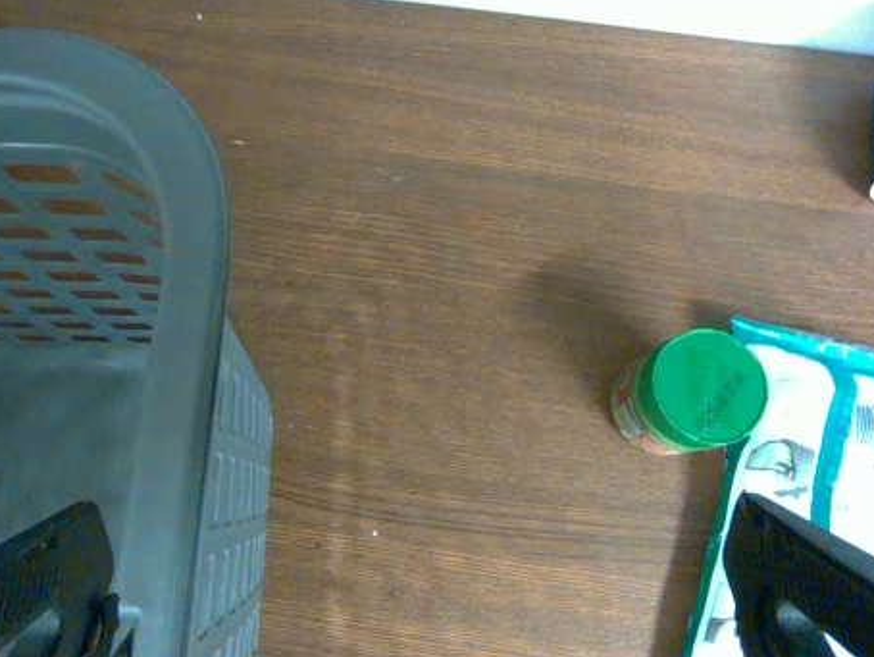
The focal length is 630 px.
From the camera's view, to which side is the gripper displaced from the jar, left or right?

Left

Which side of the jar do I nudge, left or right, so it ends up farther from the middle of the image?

Left

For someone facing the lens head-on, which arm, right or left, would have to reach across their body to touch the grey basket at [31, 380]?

Left

